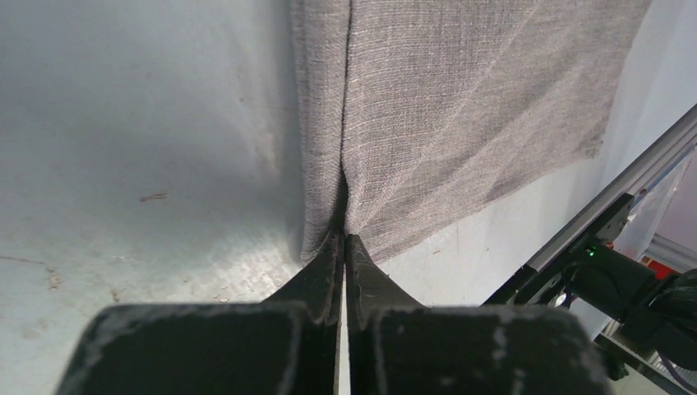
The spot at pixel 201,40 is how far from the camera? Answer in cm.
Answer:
Roughly 9.7 centimetres.
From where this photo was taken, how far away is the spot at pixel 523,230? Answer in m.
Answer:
Roughly 0.286 metres.
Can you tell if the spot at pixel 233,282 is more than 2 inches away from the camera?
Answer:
Yep.
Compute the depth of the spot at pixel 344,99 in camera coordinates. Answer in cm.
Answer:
Roughly 12.6 centimetres.
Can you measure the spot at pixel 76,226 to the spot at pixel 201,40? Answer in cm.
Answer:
Roughly 6.3 centimetres.
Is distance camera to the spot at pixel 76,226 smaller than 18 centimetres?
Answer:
Yep.
